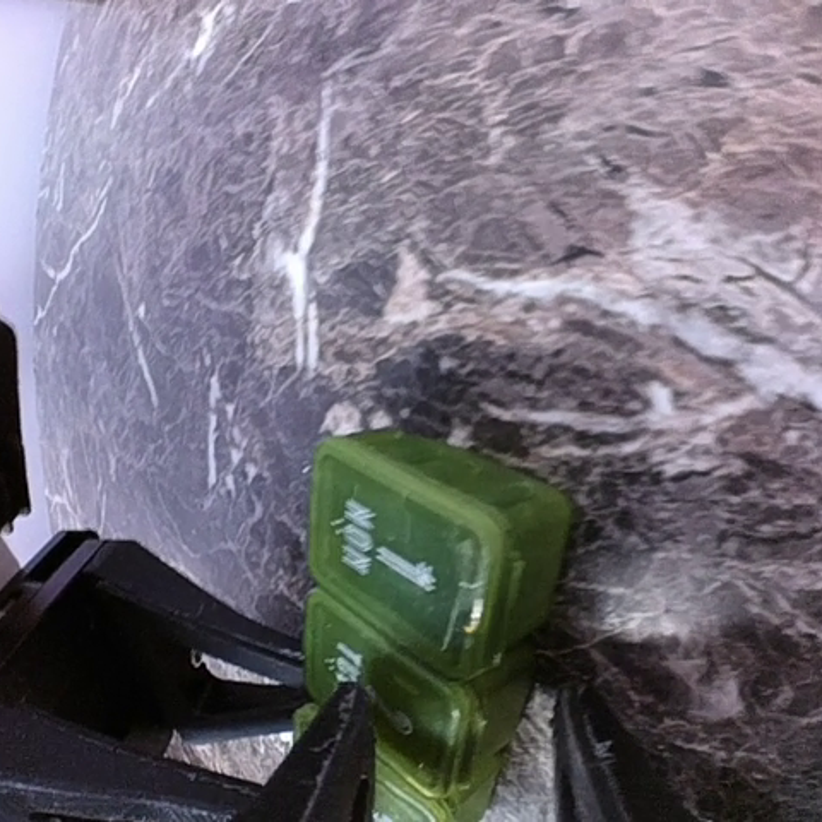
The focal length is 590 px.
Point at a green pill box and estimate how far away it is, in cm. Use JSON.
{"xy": [434, 538], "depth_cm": 7.9}
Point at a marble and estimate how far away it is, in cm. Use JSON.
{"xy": [684, 257], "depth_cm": 7.6}
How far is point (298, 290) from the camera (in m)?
0.137
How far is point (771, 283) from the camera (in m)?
0.069
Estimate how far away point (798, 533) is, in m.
0.069
